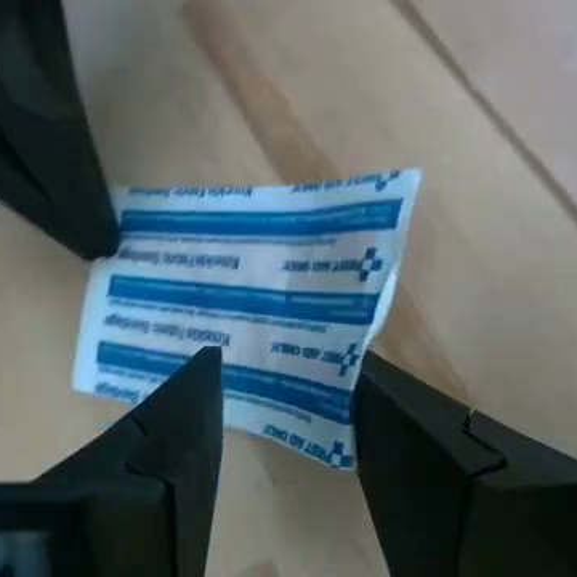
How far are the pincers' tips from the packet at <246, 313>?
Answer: ~20 mm
